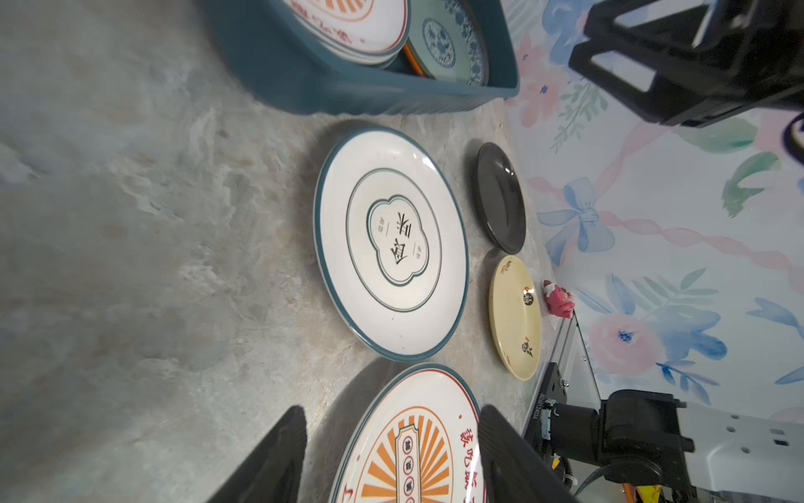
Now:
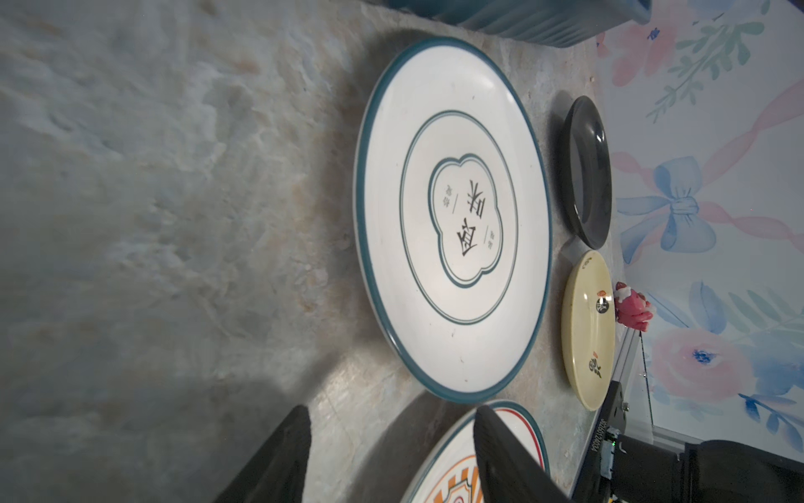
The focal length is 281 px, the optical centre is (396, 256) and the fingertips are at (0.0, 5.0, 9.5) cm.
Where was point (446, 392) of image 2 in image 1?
[388, 354]
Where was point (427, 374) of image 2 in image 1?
[375, 342]
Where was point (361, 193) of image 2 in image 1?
[318, 228]
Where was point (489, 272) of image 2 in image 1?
[419, 275]
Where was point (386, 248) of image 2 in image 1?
[339, 262]
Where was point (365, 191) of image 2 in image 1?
[321, 226]
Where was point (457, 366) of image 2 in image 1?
[397, 339]
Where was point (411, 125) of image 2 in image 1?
[350, 181]
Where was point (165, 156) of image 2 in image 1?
[204, 217]
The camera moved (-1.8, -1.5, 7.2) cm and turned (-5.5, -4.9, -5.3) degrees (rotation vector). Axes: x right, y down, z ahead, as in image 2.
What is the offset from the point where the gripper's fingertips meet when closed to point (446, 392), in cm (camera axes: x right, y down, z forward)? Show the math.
Match in image 1: (388, 354)
Lens distortion: small
Without the rotation = (388, 354) rotated by (5.5, 4.9, 5.3) degrees = (404, 325)
Parallax in y = 325 − 392 = -67 px
Pixels from centre = 325 − 256 = 69 px
Depth = (focal length × move down − pixels from centre × move ahead) / parallax = (281 × (-1.5) − 69 × 7.2) / (-67) = (-421.5 − 496.8) / (-67) = -918.3 / (-67) = 13.7 cm
Right of the camera ≈ 2.5 cm
Down from the camera ≈ 6.2 cm
From the fingertips = (right, down, depth) − fingertips = (2.5, 6.2, 13.7) − (0.0, 5.0, 9.5) = (2.5, 1.2, 4.2) cm
Would closing now pinch that exact spot? no
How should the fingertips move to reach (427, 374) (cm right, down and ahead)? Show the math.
Match in image 1: (375, 342)
Lens distortion: small
Without the rotation = (375, 342) rotated by (5.5, 4.9, 5.3) degrees = (393, 312)
Parallax in y = 312 − 374 = -62 px
Pixels from centre = 312 − 256 = 56 px
Depth = (focal length × move down − pixels from centre × move ahead) / parallax = (281 × (-1.5) − 56 × 7.2) / (-62) = (-421.5 − 403.2) / (-62) = -824.7 / (-62) = 13.3 cm
Right of the camera ≈ 1.5 cm
Down from the camera ≈ 5.2 cm
From the fingertips = (right, down, depth) − fingertips = (1.5, 5.2, 13.3) − (0.0, 5.0, 9.5) = (1.5, 0.2, 3.8) cm
Would closing now pinch that exact spot? no
